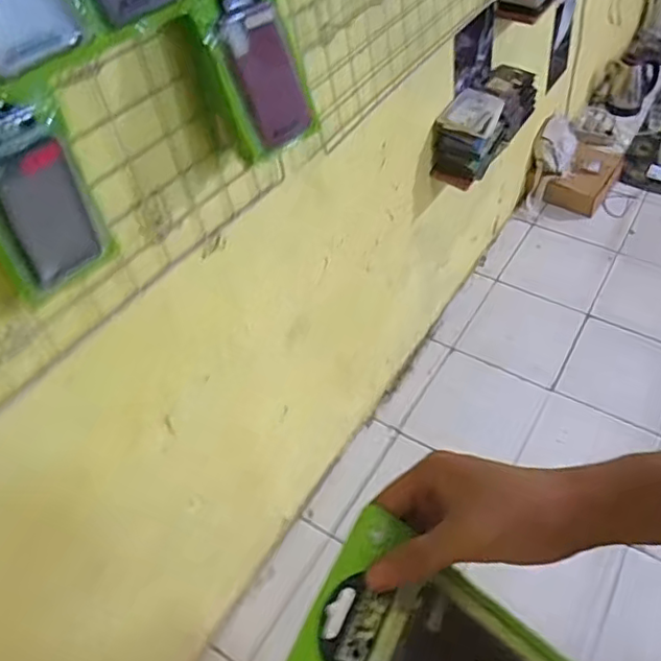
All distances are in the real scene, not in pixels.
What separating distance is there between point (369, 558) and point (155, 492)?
81.9 cm

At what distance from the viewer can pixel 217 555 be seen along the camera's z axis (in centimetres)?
129.3

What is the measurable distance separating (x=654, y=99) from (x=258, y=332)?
6.856ft

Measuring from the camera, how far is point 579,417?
1.57 metres

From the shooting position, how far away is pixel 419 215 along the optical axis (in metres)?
1.46

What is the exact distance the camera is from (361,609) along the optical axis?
0.35 meters

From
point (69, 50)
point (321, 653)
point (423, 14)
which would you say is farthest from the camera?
point (423, 14)

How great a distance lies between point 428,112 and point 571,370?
810 millimetres

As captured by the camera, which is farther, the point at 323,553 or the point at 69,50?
the point at 323,553

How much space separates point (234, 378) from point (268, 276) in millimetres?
177

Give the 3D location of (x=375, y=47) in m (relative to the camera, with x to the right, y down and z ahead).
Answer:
(0.075, -0.480, 1.037)

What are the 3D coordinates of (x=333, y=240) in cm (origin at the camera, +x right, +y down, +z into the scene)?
(1.0, -17.2, 120.4)

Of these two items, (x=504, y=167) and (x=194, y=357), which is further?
(x=504, y=167)

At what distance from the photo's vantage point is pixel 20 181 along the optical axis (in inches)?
24.63

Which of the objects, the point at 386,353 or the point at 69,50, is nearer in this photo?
the point at 69,50

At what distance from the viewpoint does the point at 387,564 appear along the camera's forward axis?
35.2 cm

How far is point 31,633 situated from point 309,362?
22.53 inches

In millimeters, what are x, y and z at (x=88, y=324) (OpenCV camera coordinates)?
(-274, -12, 802)

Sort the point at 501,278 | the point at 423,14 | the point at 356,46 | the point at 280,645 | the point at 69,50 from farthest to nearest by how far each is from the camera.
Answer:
the point at 501,278 > the point at 280,645 > the point at 423,14 > the point at 356,46 > the point at 69,50

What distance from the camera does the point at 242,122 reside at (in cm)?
75.5

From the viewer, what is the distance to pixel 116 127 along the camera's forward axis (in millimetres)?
733

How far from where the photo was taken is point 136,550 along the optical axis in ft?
3.76

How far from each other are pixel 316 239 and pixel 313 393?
0.34 metres
